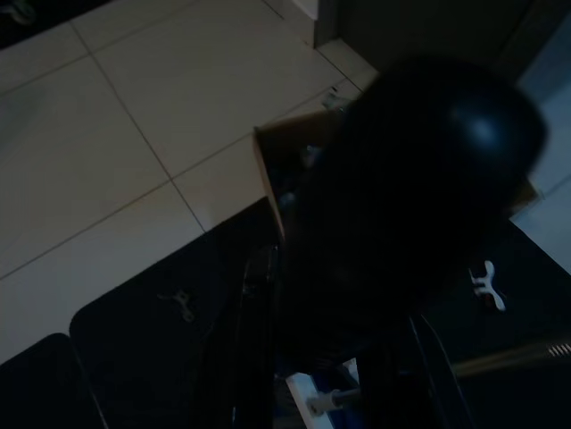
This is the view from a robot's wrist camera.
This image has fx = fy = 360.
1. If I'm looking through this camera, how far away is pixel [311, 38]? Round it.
Approximately 101 cm.
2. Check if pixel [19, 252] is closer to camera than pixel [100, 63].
Yes.
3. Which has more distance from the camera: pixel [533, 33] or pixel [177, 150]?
Pixel [177, 150].
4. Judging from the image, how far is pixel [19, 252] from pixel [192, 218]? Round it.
Approximately 41 cm.
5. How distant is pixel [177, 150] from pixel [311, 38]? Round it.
Approximately 50 cm.
